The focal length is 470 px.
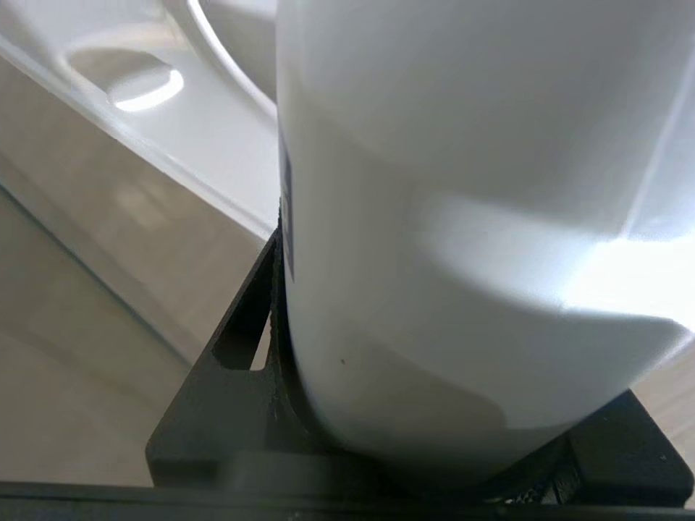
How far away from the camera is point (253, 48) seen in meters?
0.251

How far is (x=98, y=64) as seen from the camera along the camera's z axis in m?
0.267

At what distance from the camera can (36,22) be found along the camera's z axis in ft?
0.846

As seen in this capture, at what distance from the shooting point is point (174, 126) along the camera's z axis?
28.2 centimetres

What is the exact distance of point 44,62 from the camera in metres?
0.272
